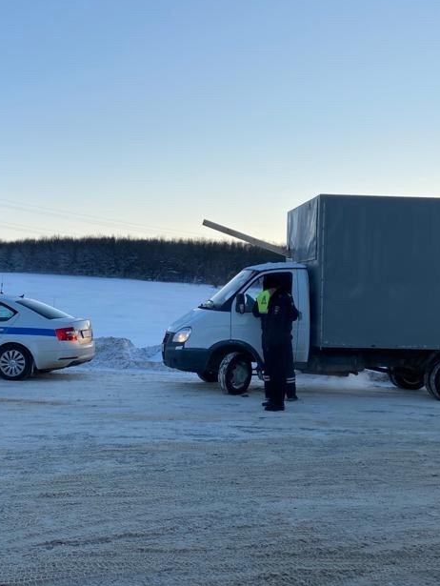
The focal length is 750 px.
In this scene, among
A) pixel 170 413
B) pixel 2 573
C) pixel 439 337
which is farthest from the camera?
pixel 439 337

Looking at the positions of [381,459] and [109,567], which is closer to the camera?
[109,567]

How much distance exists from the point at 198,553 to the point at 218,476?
2.00 meters

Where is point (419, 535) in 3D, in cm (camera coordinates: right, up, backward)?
(137, -167, -519)

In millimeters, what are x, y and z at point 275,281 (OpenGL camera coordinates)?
(892, 178, -12179)

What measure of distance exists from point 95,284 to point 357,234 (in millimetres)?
45735

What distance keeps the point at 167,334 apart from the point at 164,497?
7188 millimetres

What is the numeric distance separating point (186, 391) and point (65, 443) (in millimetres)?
4804

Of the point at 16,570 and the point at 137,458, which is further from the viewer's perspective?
the point at 137,458

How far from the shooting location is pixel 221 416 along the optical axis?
9.90 meters

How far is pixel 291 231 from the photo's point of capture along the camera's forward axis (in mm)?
14095

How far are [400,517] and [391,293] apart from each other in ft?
22.8

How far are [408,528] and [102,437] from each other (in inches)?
150

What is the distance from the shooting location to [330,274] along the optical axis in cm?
1223

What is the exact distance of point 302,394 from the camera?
42.1 feet

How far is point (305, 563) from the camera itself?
4558mm

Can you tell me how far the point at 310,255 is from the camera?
12.8 metres

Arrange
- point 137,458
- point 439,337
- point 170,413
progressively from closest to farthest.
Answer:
point 137,458 < point 170,413 < point 439,337

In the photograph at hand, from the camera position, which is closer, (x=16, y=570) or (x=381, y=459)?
(x=16, y=570)

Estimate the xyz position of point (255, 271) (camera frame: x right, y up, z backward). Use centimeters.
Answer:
(60, 36, -1272)

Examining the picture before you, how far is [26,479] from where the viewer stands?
246 inches

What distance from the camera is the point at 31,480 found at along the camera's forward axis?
6.22m

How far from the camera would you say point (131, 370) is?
16031 millimetres
